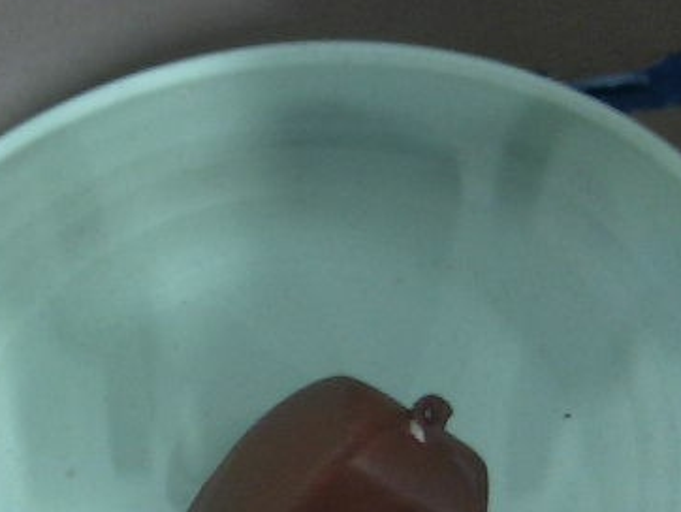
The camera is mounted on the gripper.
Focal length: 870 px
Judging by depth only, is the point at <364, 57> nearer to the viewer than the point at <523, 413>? yes
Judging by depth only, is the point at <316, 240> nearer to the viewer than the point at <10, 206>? no
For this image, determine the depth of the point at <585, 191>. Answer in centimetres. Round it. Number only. 16
